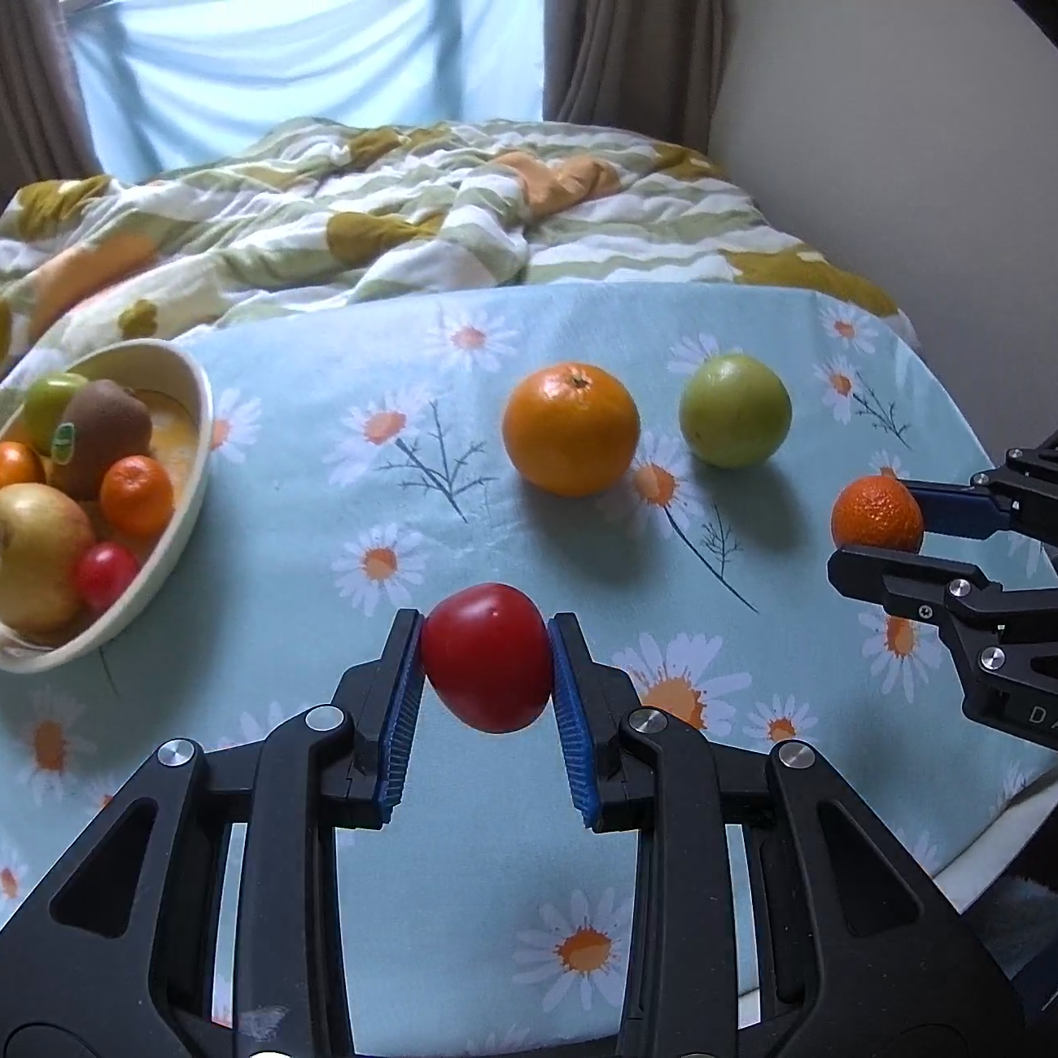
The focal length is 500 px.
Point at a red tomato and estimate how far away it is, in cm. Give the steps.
Position in the image: (483, 648)
Edge pixels: (429, 680), (549, 640)
Size in the image = sqrt((549 - 429)^2 + (680 - 640)^2) = 126 px
Real size: about 2.8 cm
Distance from the camera = focal length * real size / size in the image = 500 * 2.8 / 126 = 11.1 cm
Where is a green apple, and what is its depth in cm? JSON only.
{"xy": [736, 413], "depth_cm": 19.8}
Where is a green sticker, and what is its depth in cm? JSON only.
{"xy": [63, 439], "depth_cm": 18.2}
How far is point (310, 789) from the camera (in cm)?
6.1
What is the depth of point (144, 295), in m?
0.553
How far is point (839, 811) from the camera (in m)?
0.049
